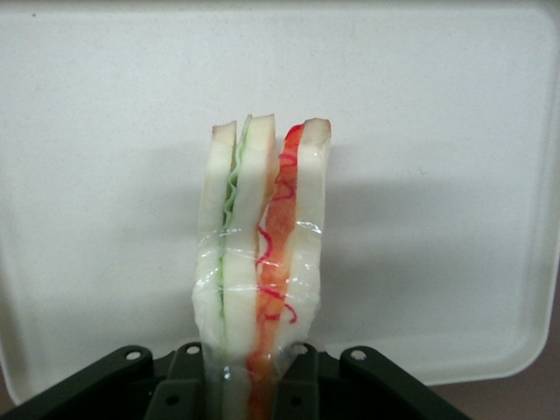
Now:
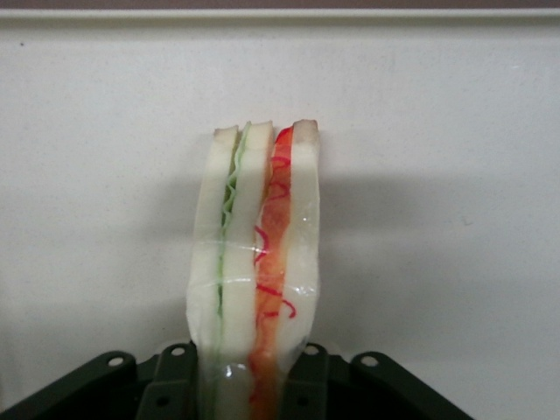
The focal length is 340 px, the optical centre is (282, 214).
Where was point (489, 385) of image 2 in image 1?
[447, 318]
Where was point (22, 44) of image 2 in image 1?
[34, 14]
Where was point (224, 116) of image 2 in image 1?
[210, 79]
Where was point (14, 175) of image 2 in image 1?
[28, 131]
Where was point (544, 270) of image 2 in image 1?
[491, 214]
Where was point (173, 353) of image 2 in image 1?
on the gripper
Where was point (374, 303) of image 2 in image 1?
[345, 244]
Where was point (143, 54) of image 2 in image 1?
[139, 24]
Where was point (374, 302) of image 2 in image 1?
[345, 243]
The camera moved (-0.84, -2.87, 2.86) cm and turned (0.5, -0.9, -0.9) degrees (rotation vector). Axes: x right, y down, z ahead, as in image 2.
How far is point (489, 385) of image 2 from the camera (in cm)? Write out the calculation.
In image 1: (447, 318)
Lens distortion: small
Without the rotation = (447, 318) rotated by (-0.5, 0.9, 0.9) degrees = (452, 325)
Parallax in y = 325 - 385 = -60 px
Pixels from centre = 325 - 214 = 111 px
Depth = (focal length * move down - pixels from centre * move ahead) / parallax = (340 * (-2.87) - 111 * 2.86) / (-60) = (-975.8 - 317.46) / (-60) = -1293.26 / (-60) = 21.6 cm
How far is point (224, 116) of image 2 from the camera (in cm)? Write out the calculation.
In image 1: (210, 79)
Lens distortion: small
Without the rotation = (210, 79) rotated by (-0.5, 0.9, 0.9) degrees = (218, 82)
Parallax in y = 82 - 116 = -34 px
Pixels from centre = 82 - 214 = -132 px
Depth = (focal length * move down - pixels from centre * move ahead) / parallax = (340 * (-2.87) - (-132) * 2.86) / (-34) = (-975.8 - (-377.52)) / (-34) = -598.28 / (-34) = 17.6 cm
